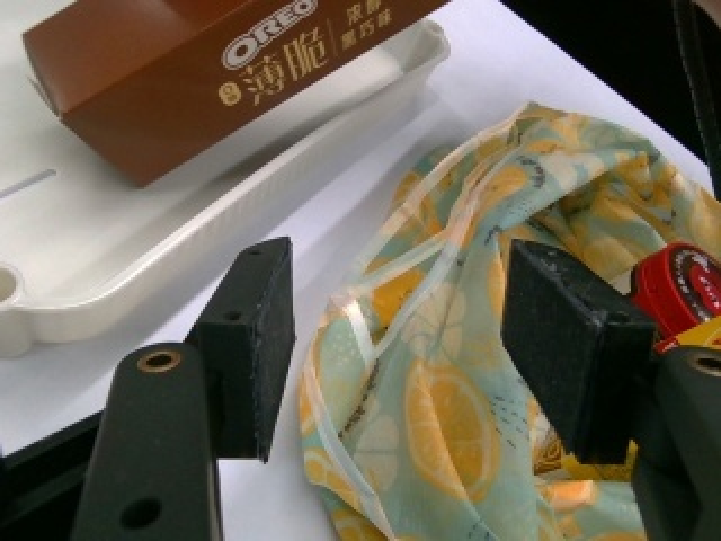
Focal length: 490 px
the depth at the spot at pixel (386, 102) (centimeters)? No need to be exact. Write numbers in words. Twenty-nine centimetres.
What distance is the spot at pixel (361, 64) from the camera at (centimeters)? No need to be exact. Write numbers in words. Thirty-four centimetres.
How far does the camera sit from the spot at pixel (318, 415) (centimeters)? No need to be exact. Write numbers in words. Sixteen centimetres.
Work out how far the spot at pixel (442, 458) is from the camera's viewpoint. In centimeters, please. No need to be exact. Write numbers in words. Fifteen centimetres.
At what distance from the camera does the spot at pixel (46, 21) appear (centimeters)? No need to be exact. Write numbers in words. Eighteen centimetres.
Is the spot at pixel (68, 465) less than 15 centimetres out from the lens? Yes.
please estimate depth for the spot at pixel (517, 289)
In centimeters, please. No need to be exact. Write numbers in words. Ten centimetres.
